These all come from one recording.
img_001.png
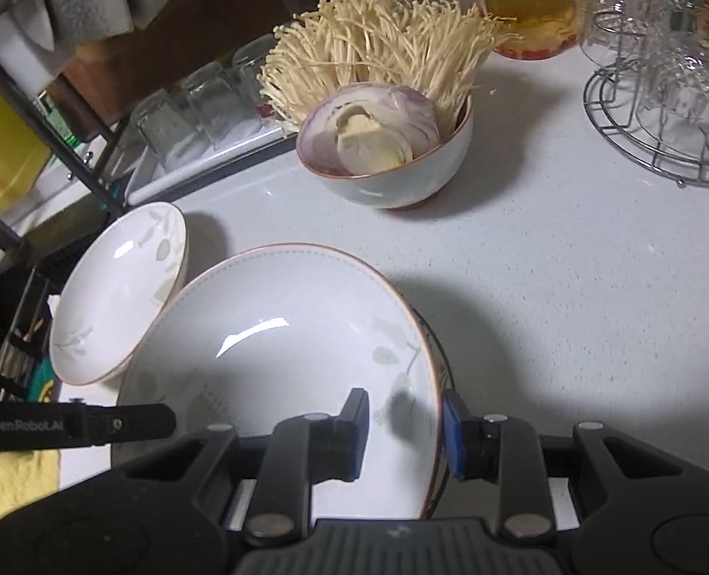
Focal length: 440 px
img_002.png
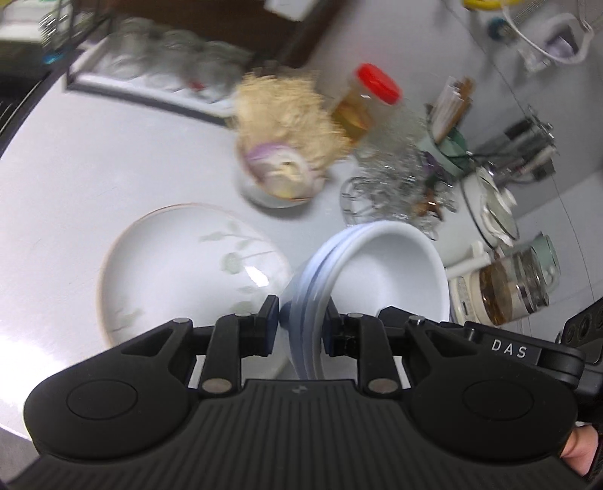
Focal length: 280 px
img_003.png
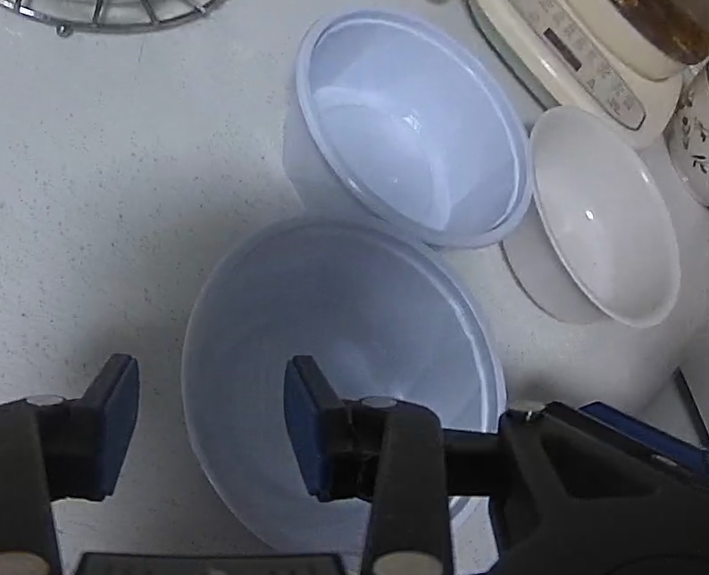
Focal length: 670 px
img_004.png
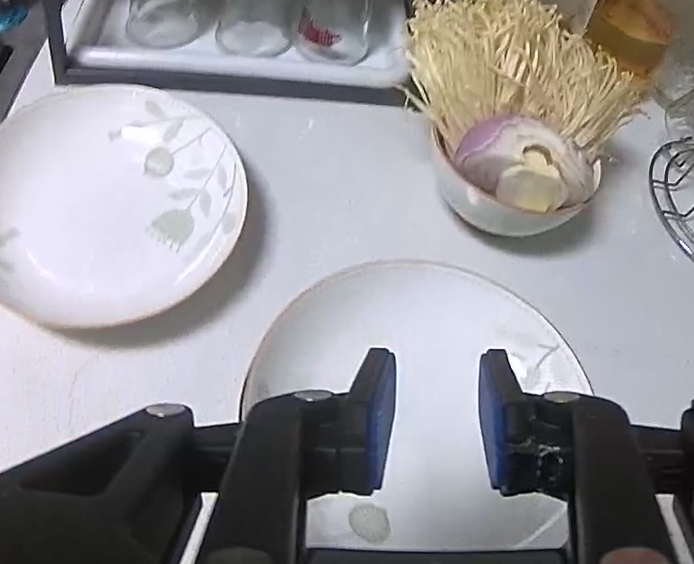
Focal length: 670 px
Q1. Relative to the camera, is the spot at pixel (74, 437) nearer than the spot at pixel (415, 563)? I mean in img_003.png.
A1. no

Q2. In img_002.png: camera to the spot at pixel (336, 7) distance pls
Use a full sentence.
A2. The spot at pixel (336, 7) lies at roughly 31.5 centimeters from the camera.

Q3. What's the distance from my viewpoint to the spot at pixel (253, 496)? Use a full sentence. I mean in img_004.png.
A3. The camera is separated from the spot at pixel (253, 496) by 7.8 centimeters.

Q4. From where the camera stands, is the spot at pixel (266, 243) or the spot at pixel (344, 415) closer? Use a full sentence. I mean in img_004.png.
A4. Of the spot at pixel (266, 243) and the spot at pixel (344, 415), the camera is closer to the spot at pixel (344, 415).

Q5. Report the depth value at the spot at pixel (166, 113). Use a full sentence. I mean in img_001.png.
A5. Along the camera's viewing axis, the spot at pixel (166, 113) is 42.9 centimeters out.

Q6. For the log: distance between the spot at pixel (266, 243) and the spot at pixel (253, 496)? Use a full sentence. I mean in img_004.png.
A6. The real-world distance between the spot at pixel (266, 243) and the spot at pixel (253, 496) is approximately 35.5 centimeters.

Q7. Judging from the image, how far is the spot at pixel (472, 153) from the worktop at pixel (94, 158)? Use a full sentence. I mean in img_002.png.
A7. The 3D distance between the spot at pixel (472, 153) and the worktop at pixel (94, 158) comes to 73.2 centimeters.

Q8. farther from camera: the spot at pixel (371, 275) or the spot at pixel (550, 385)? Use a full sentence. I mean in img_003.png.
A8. When the spot at pixel (371, 275) and the spot at pixel (550, 385) are compared by camera distance, the farther is the spot at pixel (550, 385).

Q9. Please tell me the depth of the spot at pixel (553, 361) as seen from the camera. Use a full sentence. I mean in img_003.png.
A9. The camera's distance to the spot at pixel (553, 361) comes out to 33.2 centimeters.

